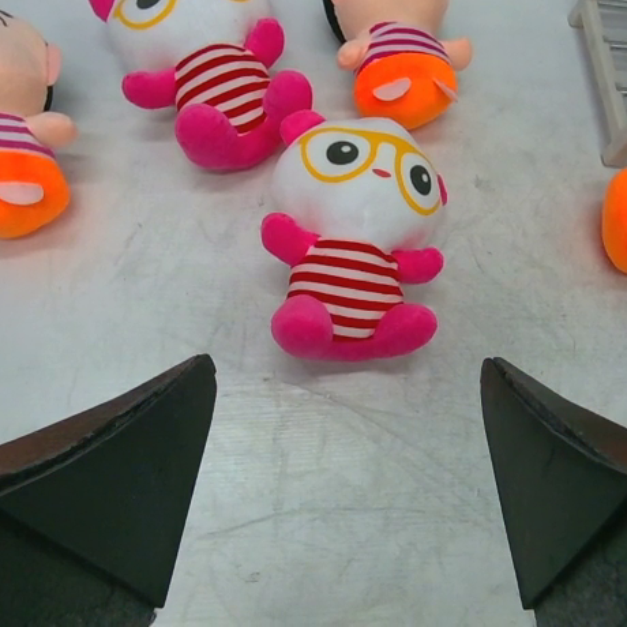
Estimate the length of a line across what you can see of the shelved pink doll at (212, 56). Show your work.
True size ≈ 13.2 cm
Edges: (124, 91), (282, 30)
Size in pixels = √((282 - 124)² + (91 - 30)²) = 169 px
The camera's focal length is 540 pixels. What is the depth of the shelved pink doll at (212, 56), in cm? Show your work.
Distance = focal length · true size / size in pixels = 540 · 13.2 / 169 = 42.2 cm
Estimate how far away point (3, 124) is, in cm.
35.9
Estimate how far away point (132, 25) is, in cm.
40.1
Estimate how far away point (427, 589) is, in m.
0.357
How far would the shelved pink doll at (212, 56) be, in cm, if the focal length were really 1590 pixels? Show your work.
Distance = focal length · true size / size in pixels = 1590 · 13.2 / 169 = 124.2 cm
